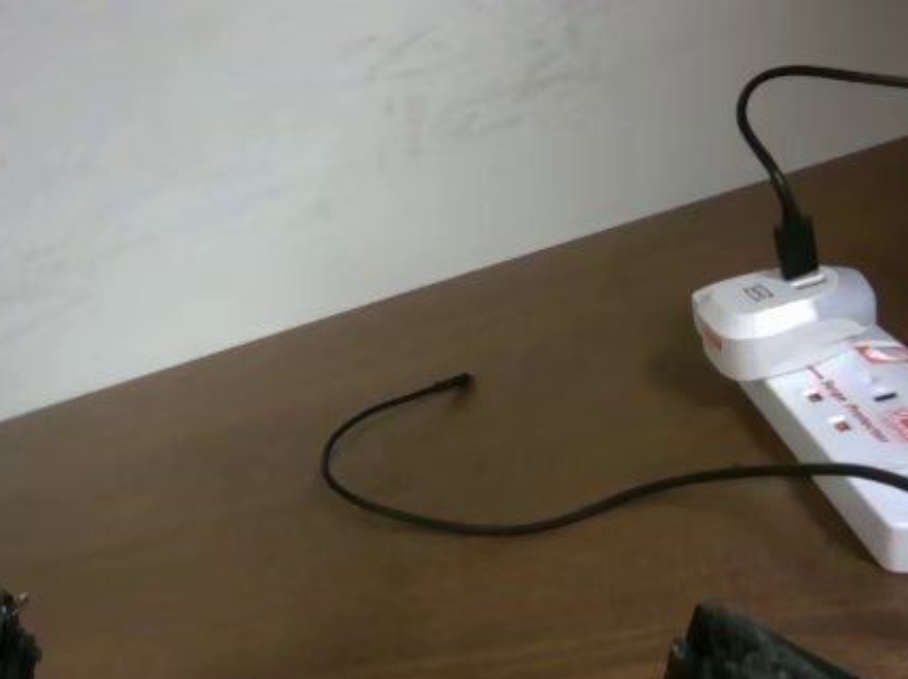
How far forward of the tool tip is the white adapter block located at <868, 409>, along the tool axis? In centimeters, please. 18.4
Estimate how far the white adapter block located at <868, 409> sits to the left or right of the gripper tips. In centimeters, please. Positive means right. 21.3
